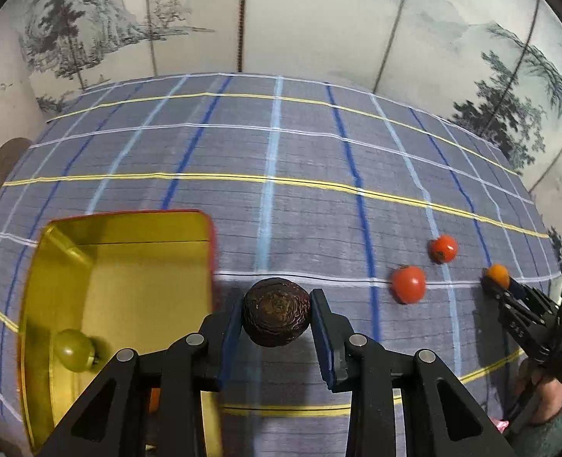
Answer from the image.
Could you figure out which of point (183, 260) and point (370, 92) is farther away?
point (370, 92)
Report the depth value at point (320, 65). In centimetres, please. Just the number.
66.9
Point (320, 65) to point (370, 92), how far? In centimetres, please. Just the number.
21.3
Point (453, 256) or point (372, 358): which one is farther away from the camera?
point (453, 256)
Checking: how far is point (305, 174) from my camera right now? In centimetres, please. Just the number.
26.6
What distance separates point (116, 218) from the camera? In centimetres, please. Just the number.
15.7
